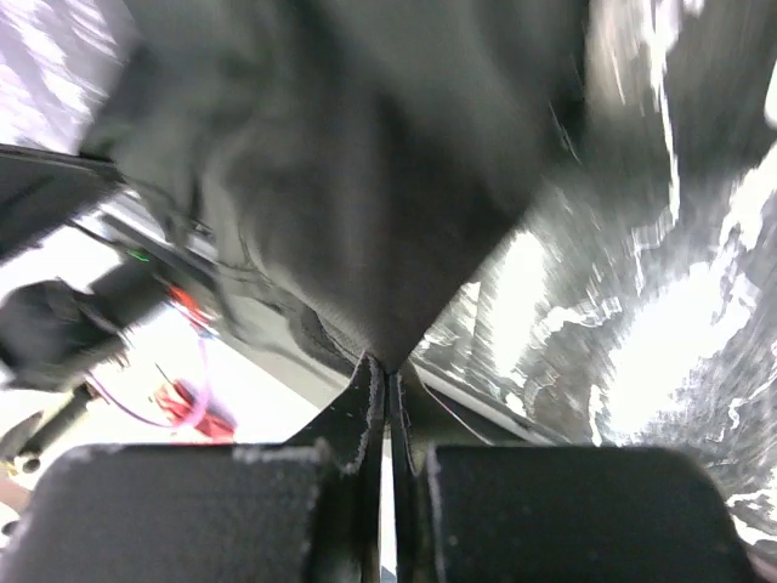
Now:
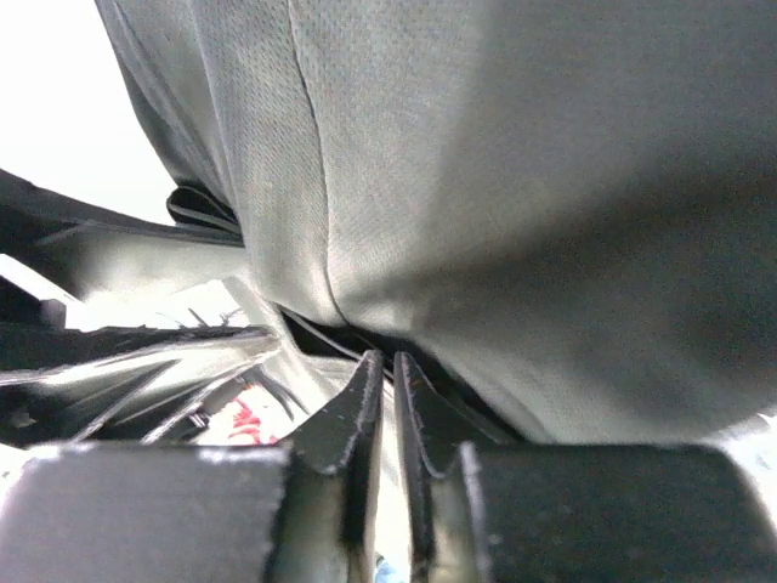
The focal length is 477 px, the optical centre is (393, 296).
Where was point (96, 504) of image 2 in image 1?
on the gripper
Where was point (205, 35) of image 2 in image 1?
out of view
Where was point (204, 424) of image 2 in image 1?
[116, 333]
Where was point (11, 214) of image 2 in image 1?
out of view
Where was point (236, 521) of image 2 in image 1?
on the gripper
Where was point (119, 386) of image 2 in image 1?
out of view
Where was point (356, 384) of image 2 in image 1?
on the gripper
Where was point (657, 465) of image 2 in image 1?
on the gripper
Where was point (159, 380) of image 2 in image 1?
out of view
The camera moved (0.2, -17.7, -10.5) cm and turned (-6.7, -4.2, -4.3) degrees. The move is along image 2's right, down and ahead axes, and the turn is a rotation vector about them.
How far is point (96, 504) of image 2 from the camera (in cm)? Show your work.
Same point in image 1: it moves with the camera, so can't triangulate
Estimated depth ≈ 3.1 cm
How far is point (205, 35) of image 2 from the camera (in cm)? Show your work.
Same point in image 1: out of view, so can't triangulate
Estimated depth ≈ 10.4 cm
